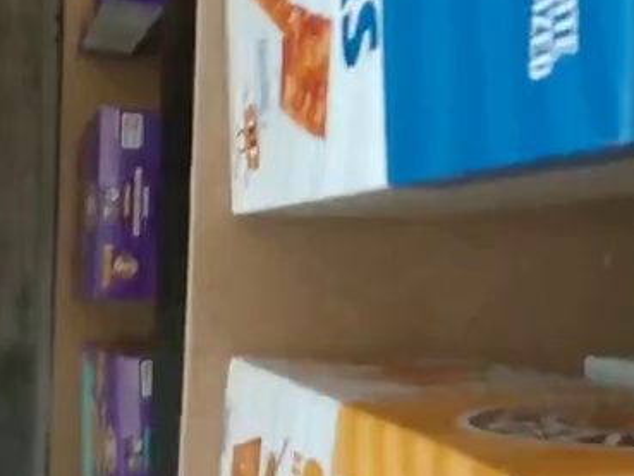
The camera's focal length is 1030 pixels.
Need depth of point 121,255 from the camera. 75.7 cm.
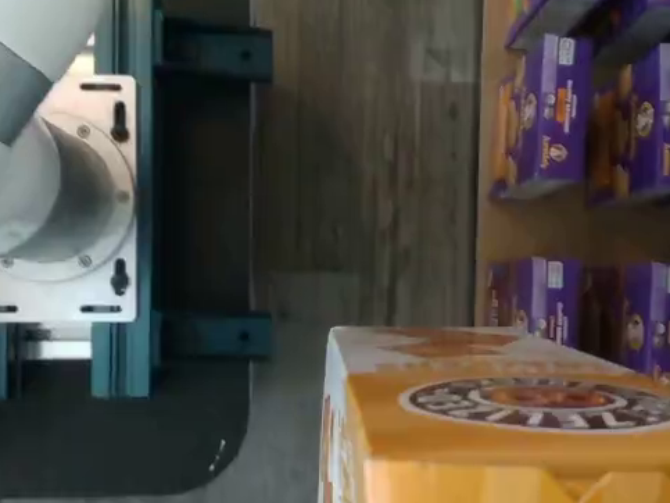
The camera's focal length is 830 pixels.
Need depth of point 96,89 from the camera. 65.6 cm.
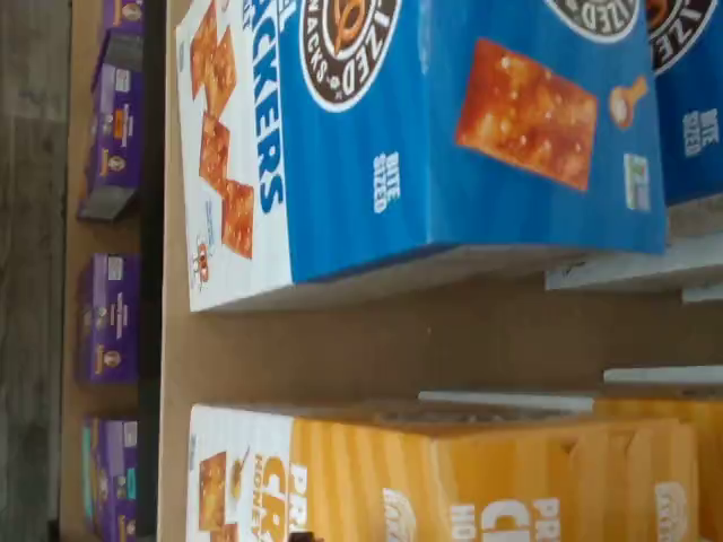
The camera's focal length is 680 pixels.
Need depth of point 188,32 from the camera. 31.9 cm.
